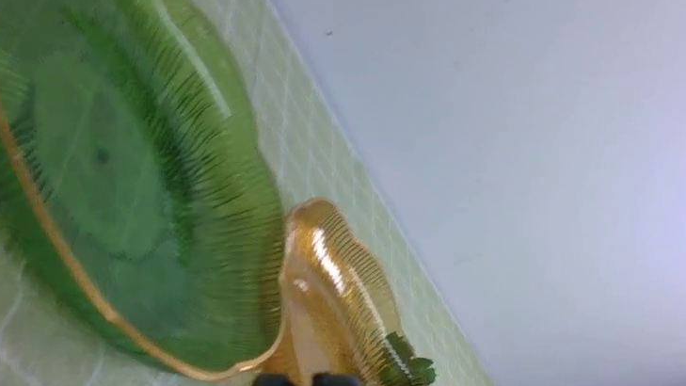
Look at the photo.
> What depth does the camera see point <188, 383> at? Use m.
0.416m
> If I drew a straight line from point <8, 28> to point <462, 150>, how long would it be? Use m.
0.616m
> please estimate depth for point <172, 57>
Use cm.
48.3cm
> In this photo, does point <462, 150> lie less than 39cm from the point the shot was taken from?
no
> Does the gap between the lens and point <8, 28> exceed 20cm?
yes
